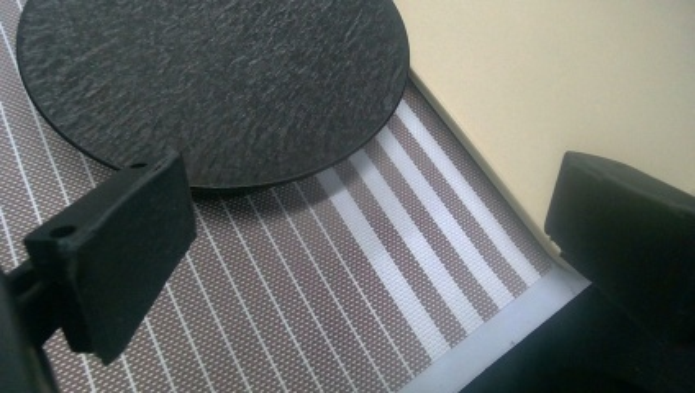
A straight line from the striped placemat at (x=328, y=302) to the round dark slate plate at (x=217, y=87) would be 130 mm long.
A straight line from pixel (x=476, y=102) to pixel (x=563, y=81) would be 77 mm long.
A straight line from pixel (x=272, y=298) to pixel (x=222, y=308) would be 23 mm long.
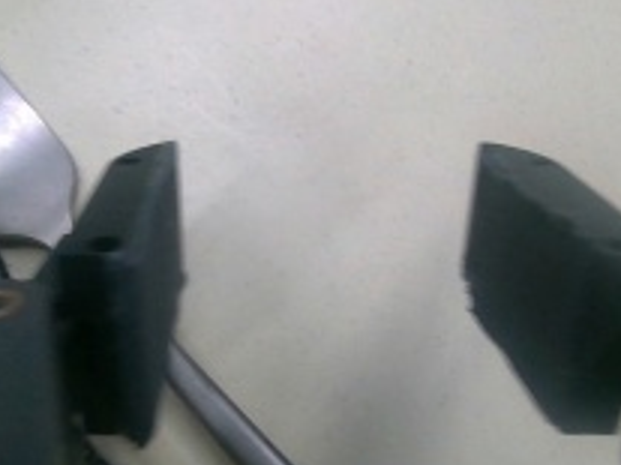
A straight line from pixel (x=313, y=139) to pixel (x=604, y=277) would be 74 mm long.
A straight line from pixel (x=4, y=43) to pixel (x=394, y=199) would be 86 mm long.
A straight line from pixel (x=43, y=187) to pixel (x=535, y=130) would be 108 mm long.
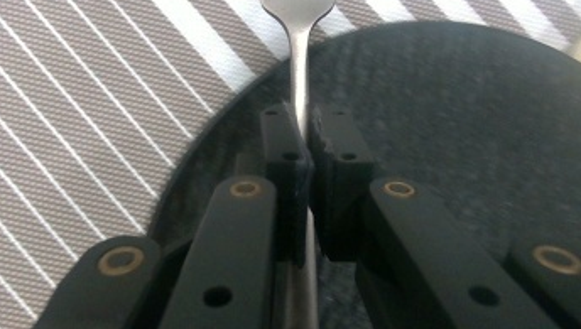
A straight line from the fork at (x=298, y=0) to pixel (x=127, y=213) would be 100 mm long.
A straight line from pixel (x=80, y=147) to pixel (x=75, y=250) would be 40 mm long.
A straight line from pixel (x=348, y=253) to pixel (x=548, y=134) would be 103 mm long.
